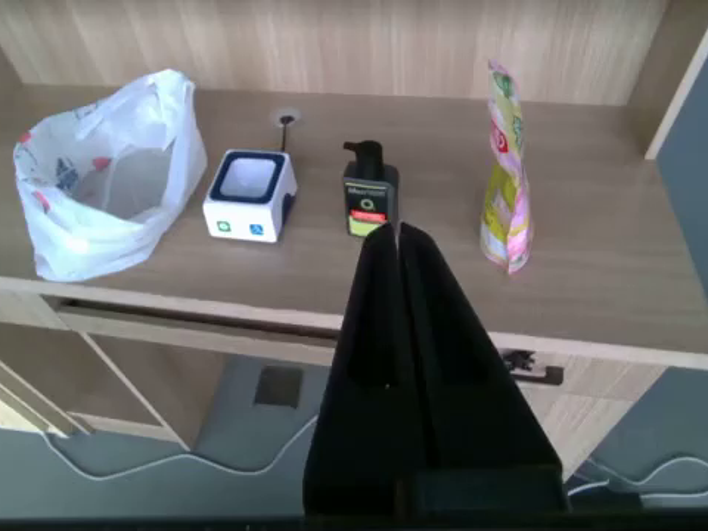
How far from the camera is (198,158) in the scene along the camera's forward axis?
0.595 m

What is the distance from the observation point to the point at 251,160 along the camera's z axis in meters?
0.604

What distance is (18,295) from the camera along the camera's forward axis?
596 millimetres

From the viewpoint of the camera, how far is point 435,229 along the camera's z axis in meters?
0.586

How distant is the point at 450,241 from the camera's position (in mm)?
571

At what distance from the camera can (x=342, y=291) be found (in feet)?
1.733
